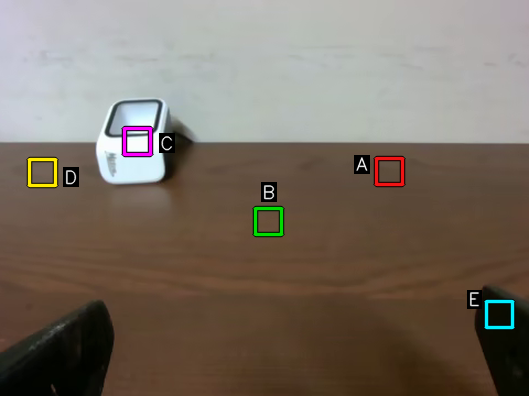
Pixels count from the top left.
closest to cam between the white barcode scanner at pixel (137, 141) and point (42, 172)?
The white barcode scanner at pixel (137, 141).
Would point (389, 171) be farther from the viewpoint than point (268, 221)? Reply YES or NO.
YES.
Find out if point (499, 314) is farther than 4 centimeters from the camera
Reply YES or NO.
YES.
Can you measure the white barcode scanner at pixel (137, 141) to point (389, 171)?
About 35.0 centimeters.
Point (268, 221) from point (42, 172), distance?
About 37.2 centimeters.
